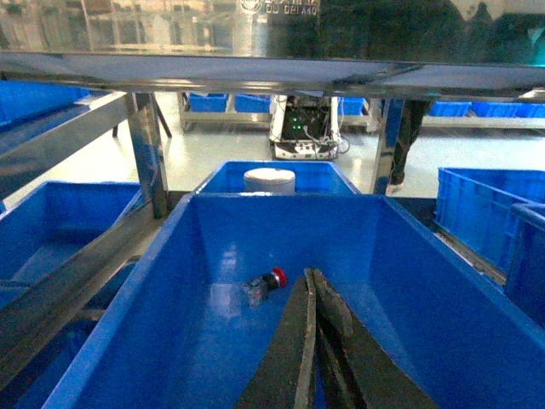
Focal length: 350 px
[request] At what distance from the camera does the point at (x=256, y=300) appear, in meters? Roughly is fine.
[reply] 0.57 meters
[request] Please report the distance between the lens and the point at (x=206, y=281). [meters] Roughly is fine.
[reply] 0.63 meters
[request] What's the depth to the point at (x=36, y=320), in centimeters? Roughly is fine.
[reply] 52 centimeters
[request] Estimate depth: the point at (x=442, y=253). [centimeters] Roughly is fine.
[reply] 40 centimeters
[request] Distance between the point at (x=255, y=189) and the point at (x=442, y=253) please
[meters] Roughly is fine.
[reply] 0.59 meters
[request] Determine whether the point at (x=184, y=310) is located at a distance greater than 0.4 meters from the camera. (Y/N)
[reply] Y
